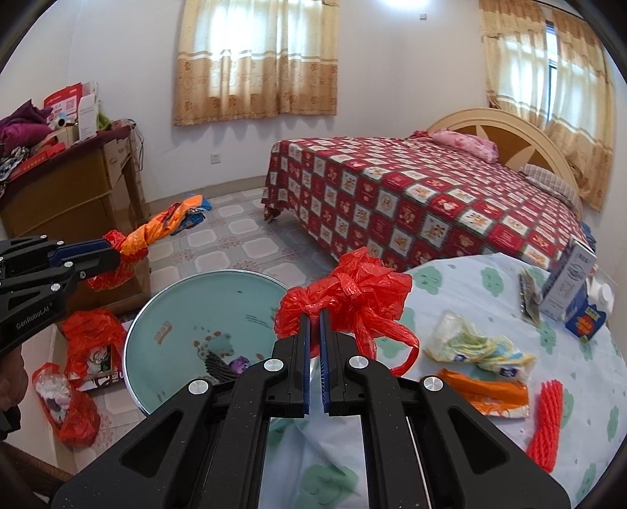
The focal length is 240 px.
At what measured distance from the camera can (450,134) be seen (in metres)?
1.72

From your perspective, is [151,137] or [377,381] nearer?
[377,381]

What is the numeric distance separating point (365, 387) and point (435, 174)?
3.014ft

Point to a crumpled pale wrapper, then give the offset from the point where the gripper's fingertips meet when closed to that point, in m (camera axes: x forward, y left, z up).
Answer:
(470,345), offset (0.055, -0.153, -0.048)

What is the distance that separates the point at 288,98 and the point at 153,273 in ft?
5.68

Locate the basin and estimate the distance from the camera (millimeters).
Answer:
(176, 305), 291 millimeters

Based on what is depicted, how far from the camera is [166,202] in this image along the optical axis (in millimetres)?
1780

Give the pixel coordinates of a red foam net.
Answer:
[546, 422]

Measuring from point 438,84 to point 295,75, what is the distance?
1.60 metres

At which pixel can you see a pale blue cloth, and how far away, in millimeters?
[489,282], 291 millimeters

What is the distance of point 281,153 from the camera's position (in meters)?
1.25

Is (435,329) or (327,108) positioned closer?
(435,329)

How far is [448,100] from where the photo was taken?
1.89m

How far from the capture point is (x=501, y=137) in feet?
5.14

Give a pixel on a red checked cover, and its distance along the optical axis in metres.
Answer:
(412, 195), 0.646 metres

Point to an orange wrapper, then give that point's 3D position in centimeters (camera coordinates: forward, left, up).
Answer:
[486, 391], at (14.5, -15.5, -11.8)

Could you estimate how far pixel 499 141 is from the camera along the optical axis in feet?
5.25

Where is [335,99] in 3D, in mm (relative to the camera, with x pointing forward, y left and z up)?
(2022, -247, 1565)

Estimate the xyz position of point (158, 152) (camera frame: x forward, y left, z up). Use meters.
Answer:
(1.524, 1.207, 0.832)

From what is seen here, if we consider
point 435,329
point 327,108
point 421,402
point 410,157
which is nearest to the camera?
point 421,402

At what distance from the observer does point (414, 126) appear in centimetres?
239.3

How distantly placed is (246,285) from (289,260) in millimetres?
995

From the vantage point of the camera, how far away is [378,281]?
132mm
